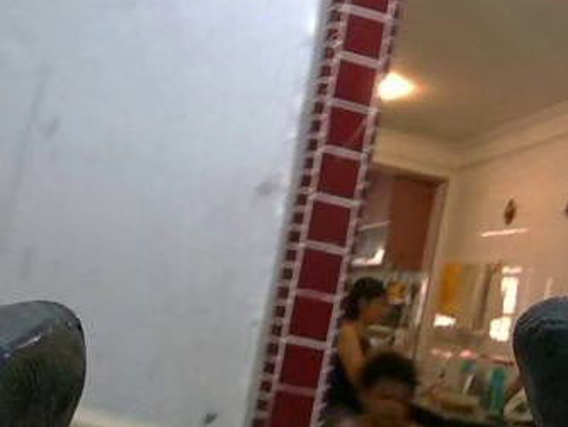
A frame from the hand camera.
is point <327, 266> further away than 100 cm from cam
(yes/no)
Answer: no
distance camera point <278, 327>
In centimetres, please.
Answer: The camera is 79.6 cm from point <278, 327>.
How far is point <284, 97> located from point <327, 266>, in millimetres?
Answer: 216 mm
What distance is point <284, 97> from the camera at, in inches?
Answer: Its depth is about 34.0 in.
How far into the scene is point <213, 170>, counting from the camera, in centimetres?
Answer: Approximately 85.5 cm.
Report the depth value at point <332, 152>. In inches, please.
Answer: Close to 33.0 in.
